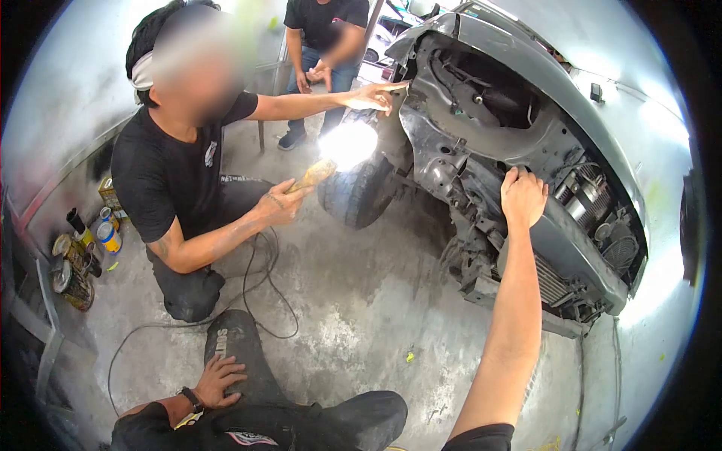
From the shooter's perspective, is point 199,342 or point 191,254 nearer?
point 191,254

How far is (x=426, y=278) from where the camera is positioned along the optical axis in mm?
1155

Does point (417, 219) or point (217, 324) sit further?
point (417, 219)

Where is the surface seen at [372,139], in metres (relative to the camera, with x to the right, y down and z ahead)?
(0.096, -0.299, 0.738)

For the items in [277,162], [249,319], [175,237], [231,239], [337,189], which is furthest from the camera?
[277,162]

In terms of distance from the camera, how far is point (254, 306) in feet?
2.678

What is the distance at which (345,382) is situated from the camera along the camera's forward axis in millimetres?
717

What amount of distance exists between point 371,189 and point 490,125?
490mm

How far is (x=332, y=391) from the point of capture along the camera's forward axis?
0.685 metres

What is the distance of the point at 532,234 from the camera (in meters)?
0.468

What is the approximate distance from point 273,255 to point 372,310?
49.4cm

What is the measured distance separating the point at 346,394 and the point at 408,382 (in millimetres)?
266

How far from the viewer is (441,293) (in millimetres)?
1112

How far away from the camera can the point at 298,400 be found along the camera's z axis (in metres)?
0.630

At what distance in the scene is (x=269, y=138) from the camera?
5.177ft

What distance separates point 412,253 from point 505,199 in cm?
89.7

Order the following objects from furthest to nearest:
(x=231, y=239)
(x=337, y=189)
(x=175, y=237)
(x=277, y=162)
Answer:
(x=277, y=162) > (x=337, y=189) > (x=231, y=239) > (x=175, y=237)

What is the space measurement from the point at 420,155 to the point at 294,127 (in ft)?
3.997

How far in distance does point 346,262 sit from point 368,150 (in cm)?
53.9

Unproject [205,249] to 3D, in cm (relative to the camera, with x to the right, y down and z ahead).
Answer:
(-31.9, 4.9, 45.9)

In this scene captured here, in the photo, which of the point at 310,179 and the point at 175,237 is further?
the point at 310,179

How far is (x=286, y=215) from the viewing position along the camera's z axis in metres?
0.511

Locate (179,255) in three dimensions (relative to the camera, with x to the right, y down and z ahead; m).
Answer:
(-0.375, 0.062, 0.423)
